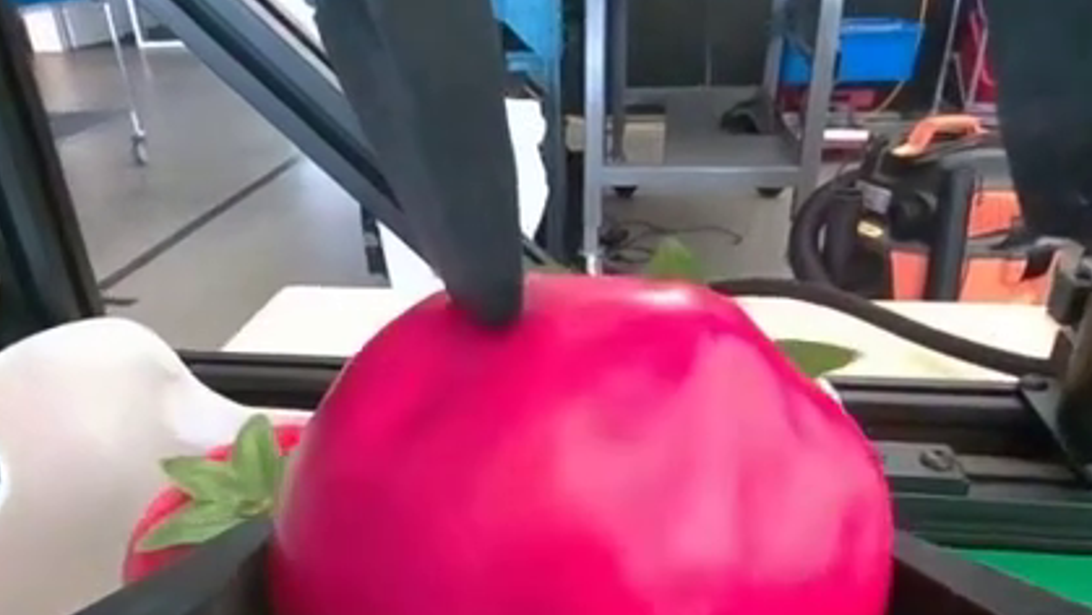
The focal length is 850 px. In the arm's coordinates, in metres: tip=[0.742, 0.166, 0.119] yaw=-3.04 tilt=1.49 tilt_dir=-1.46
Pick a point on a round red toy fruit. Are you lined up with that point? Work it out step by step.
Round red toy fruit: pixel (582, 556)
Going straight down, the gripper lands at: (573, 555)
Gap right in the picture: about 0.000 m
Gap up in the picture: about -0.027 m
Picture right, in the arm's axes = (cos(yaw), sin(yaw)) = (cos(-3.04), sin(-3.04)) = (-0.995, -0.101)
Picture up, in the arm's axes = (-sin(yaw), cos(yaw)) = (0.101, -0.995)
Move = gap right * picture right + gap up * picture up = 0.000 * (-0.995, -0.101) + (-0.027) * (0.101, -0.995) = (-0.003, 0.027) m
Goal = tip + move = (0.742, 0.166) + (-0.003, 0.027) = (0.739, 0.193) m
Length of the move = sqrt((-0.003)^2 + 0.027^2) = 0.027 m
Lined up (within 0.02 m)? 0.027 >= 0.02, so no
